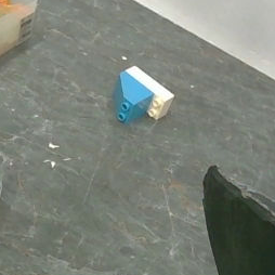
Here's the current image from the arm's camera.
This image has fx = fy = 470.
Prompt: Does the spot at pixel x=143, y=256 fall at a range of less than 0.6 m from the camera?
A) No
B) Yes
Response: B)

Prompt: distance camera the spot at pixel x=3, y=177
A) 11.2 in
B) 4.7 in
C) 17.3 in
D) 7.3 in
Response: C)

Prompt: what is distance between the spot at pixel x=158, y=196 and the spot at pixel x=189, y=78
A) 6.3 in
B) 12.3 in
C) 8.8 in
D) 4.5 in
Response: C)

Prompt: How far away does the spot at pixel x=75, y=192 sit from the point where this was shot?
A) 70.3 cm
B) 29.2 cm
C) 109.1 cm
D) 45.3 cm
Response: D)

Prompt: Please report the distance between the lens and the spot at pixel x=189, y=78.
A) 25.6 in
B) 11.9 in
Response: A)

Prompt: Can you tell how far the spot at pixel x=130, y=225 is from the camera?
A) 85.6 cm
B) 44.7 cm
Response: B)

